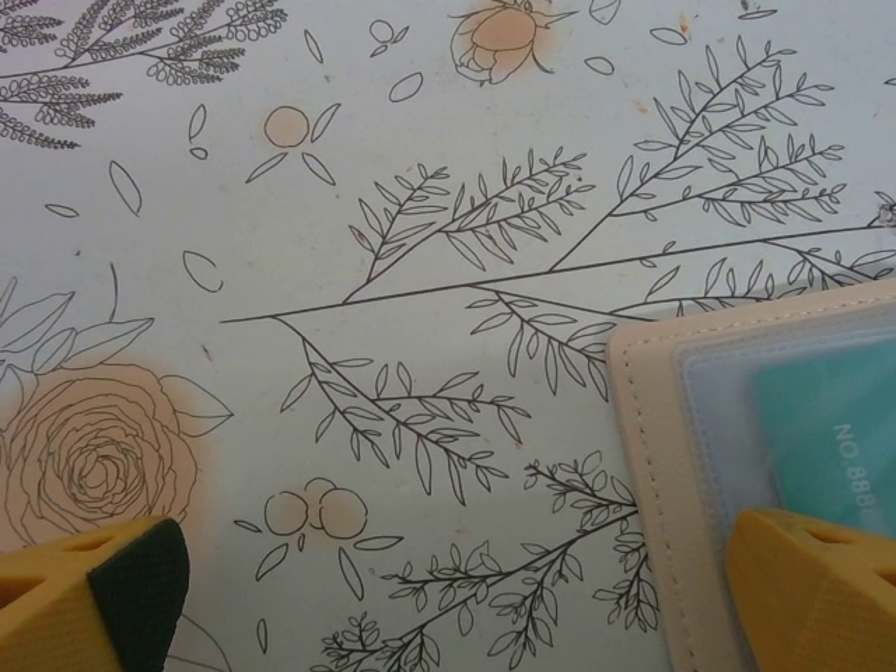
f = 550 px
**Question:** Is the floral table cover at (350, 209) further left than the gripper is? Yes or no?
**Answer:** yes

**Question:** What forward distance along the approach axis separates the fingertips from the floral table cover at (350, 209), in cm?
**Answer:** 4.0 cm

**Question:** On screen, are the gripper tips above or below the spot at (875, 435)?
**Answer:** below

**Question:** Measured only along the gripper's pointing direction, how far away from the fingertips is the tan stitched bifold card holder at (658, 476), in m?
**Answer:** 0.011 m

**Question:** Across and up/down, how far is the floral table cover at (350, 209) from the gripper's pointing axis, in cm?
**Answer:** left 2.1 cm / up 4.7 cm

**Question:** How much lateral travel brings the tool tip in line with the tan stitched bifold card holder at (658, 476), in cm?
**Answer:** right 3.8 cm

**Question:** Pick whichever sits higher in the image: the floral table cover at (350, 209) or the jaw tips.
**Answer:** the floral table cover at (350, 209)

